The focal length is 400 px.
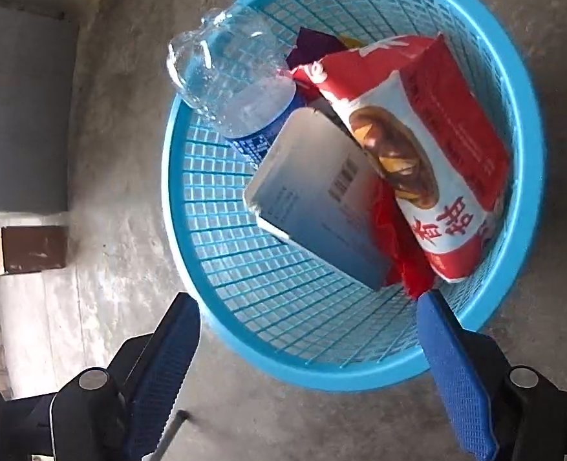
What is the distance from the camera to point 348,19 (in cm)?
27.6

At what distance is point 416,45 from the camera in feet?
0.770

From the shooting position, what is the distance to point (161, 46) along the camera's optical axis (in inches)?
27.43

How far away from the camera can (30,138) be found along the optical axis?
87.6 centimetres

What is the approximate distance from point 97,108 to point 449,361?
978mm

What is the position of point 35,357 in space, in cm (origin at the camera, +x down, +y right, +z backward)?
(57.3, -109.4, -144.2)

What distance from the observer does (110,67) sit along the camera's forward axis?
2.708 ft

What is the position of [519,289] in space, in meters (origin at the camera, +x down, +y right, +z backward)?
(0.066, 0.245, -0.361)

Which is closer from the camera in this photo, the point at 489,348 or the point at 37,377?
the point at 489,348

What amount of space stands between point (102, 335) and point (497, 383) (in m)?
1.036

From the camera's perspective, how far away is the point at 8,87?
2.666 ft

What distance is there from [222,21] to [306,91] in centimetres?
7.9

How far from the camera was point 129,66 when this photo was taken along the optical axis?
771mm

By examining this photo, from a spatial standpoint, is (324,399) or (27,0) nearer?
(324,399)

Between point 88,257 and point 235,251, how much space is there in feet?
2.515

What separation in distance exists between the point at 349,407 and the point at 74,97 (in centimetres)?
102.3

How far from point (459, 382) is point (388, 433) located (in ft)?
1.541

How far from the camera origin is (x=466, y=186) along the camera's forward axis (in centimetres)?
24.3

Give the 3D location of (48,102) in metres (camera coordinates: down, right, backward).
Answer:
(-0.336, -0.652, -0.911)

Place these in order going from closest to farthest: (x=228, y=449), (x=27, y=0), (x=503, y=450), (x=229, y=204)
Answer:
1. (x=503, y=450)
2. (x=229, y=204)
3. (x=228, y=449)
4. (x=27, y=0)

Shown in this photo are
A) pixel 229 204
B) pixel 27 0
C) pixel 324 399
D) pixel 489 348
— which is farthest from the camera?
pixel 27 0

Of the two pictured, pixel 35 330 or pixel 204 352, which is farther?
pixel 35 330

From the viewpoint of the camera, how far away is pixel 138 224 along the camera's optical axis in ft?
2.529
